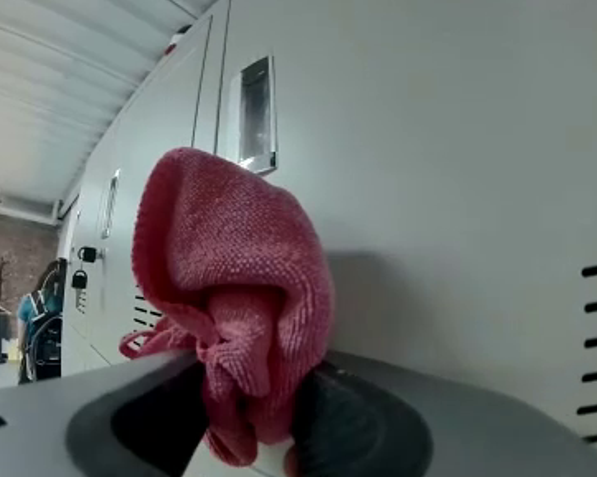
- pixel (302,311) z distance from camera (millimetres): 82
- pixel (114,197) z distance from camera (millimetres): 299
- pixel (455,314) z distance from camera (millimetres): 82
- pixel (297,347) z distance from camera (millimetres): 82
